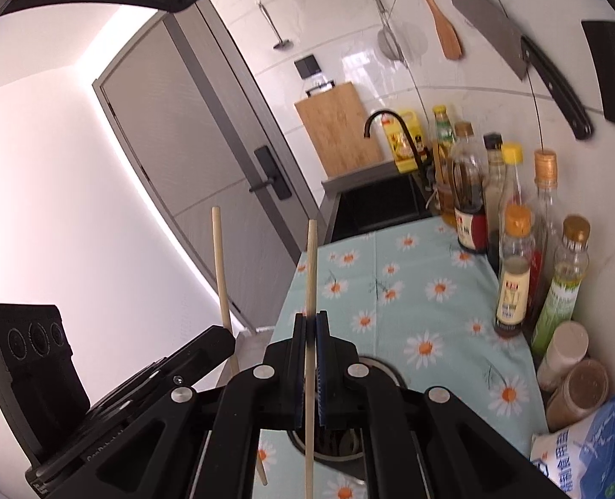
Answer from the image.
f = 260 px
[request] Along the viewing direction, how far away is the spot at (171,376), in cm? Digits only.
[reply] 10.8
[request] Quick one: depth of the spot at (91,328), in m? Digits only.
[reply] 0.933
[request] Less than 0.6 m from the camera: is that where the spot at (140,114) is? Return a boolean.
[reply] false
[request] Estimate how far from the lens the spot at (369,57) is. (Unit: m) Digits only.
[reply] 0.800
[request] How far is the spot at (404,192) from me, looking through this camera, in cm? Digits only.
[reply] 101.1
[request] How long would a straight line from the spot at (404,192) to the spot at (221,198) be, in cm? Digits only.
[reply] 91.2
